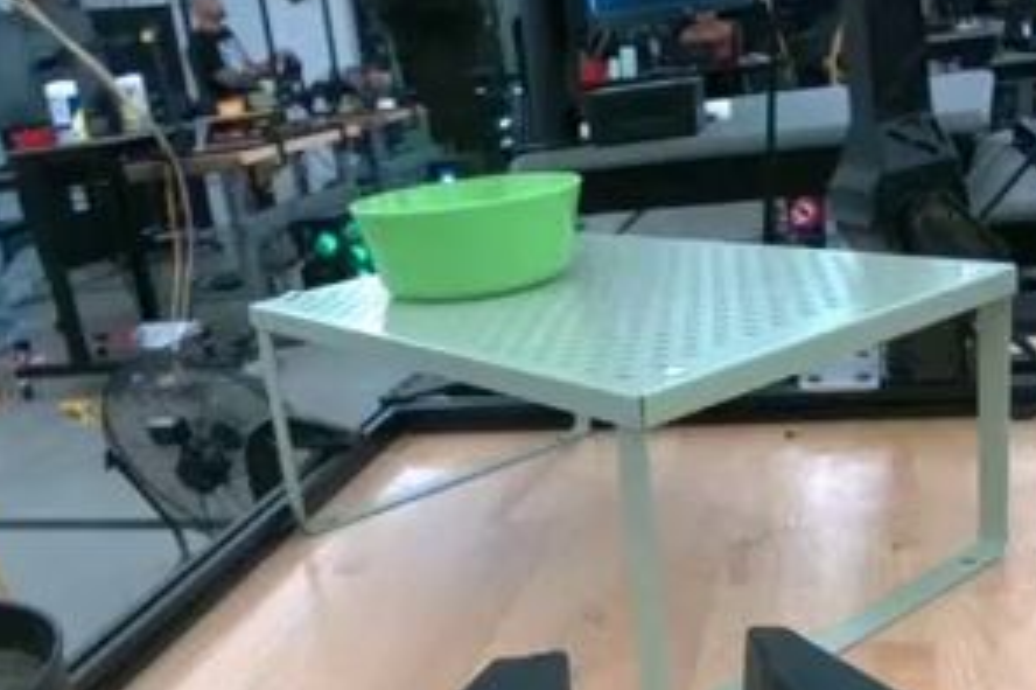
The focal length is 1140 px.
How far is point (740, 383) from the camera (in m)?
0.391
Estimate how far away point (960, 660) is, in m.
0.445
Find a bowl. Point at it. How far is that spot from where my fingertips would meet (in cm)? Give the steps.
Where the fingertips would meet: at (642, 668), depth ≈ 11.0 cm
Bowl: at (470, 225), depth ≈ 53.4 cm
Forward = object depth - fingertip depth = 53.4 - 11.0 = 42.4 cm
Right of the fingertips ≈ -4.2 cm
Down from the fingertips ≈ -13.4 cm
Distance = √(forward² + right² + down²) = √(42.4² + (-4.2)² + (-13.4)²) = 44.7 cm
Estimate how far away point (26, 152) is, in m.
3.512
